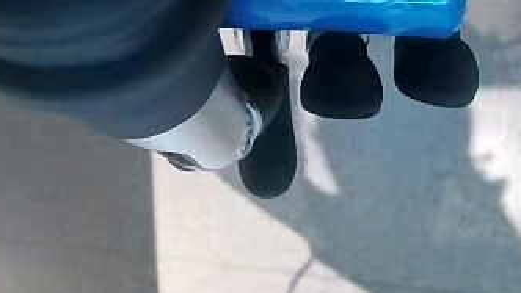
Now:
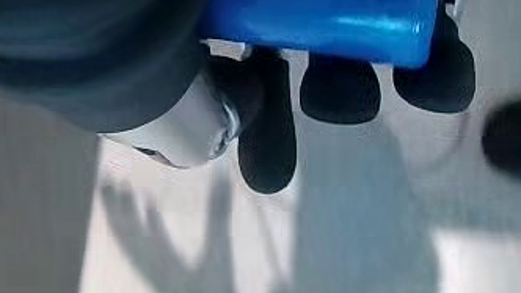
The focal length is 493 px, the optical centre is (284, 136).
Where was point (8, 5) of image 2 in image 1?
on the gripper
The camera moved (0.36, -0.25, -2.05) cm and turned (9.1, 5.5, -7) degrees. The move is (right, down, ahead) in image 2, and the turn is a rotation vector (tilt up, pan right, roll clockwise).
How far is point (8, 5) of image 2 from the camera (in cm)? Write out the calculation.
In image 1: it moves with the camera, so can't triangulate
Depth ≈ 5.6 cm
